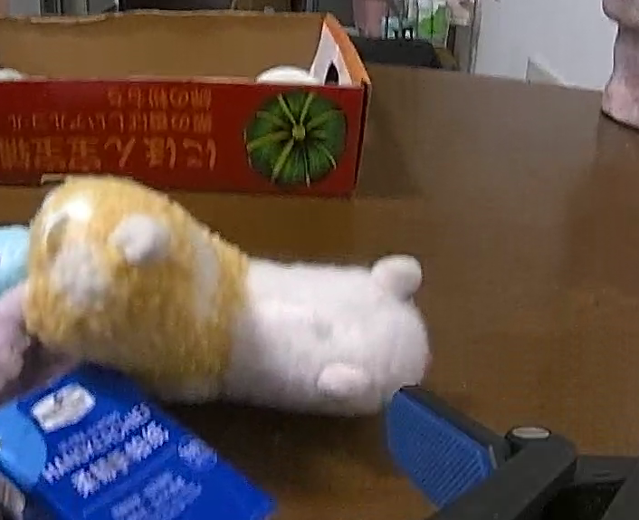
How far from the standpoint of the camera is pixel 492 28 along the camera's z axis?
1.841m

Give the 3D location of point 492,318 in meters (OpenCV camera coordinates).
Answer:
(0.081, 0.027, 0.306)

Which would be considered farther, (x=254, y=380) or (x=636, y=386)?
(x=636, y=386)

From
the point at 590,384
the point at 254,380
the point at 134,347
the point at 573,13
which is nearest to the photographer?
the point at 134,347

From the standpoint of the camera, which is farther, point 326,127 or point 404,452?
point 326,127

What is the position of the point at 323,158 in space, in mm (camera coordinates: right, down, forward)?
(3, -57, 381)

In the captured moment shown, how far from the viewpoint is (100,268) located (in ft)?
0.537

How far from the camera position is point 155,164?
376 mm

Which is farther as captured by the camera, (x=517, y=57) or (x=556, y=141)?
(x=517, y=57)

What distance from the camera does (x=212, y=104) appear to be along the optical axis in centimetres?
35.9

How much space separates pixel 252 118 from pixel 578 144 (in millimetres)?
307

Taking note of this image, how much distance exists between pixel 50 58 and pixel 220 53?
6.05 inches

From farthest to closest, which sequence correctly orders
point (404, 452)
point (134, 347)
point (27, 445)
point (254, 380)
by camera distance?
point (254, 380) → point (134, 347) → point (27, 445) → point (404, 452)

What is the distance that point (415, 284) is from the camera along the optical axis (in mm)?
220

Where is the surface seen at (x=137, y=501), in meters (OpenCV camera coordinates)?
(-0.045, 0.062, 0.161)

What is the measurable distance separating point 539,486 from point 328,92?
0.997ft

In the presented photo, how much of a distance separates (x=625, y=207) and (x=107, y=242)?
37.7cm

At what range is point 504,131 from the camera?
21.12 inches

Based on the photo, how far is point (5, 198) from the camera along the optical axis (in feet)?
1.187

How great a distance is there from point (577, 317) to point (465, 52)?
1872 mm

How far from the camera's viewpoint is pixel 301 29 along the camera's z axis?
0.553 meters

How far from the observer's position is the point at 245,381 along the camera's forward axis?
209 millimetres

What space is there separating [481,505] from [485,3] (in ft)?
6.734
